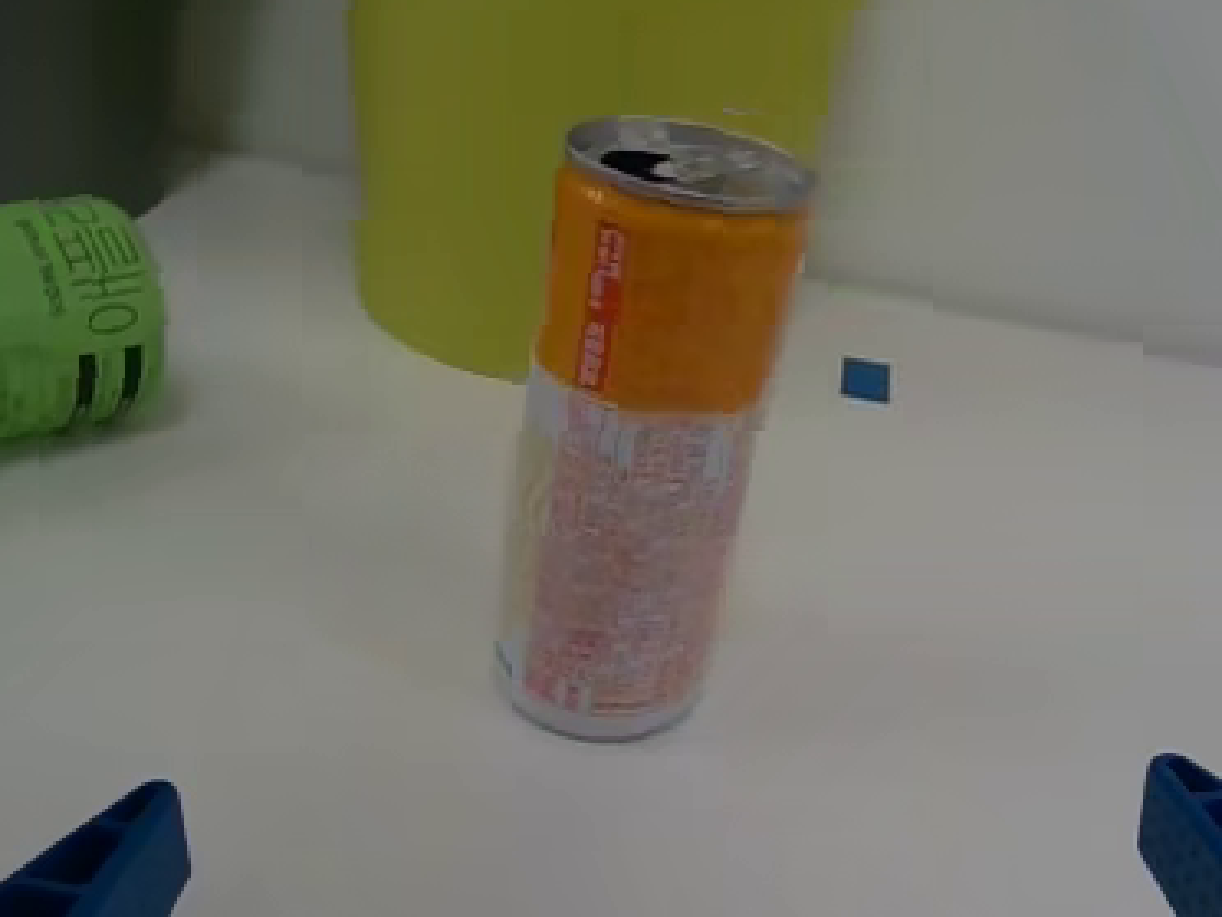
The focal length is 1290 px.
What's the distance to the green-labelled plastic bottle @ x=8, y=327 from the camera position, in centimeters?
33
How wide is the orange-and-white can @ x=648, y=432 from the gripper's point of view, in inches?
2
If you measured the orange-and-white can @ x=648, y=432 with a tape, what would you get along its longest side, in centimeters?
14
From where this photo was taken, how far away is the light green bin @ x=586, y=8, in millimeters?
383
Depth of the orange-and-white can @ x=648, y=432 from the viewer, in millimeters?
258
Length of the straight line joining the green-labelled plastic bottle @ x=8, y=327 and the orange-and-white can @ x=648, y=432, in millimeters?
181
